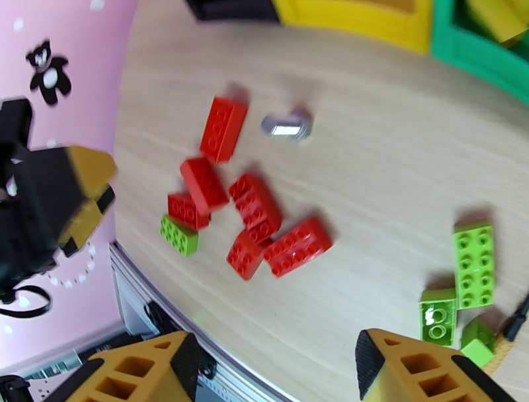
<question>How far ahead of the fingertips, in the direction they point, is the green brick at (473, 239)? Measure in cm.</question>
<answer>7.0</answer>
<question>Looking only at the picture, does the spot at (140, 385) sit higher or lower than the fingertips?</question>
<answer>lower</answer>
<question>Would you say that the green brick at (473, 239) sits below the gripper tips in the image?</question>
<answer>no</answer>
